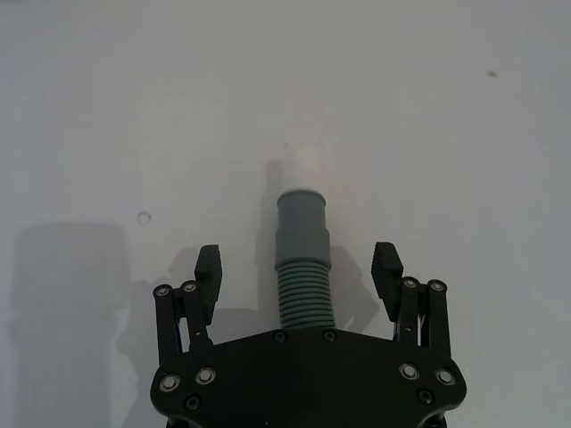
The distance from the camera to point <156, 268> comes out to 6.9 inches.
The distance from the camera to point <366, 361> comes out to 4.0 inches.
The distance from the camera to point <78, 269> comes out to 6.8 inches.
The distance from the camera to point <289, 138> comes out to 8.3 inches.
The distance from the camera to point <556, 149> comes out to 9.2 inches.
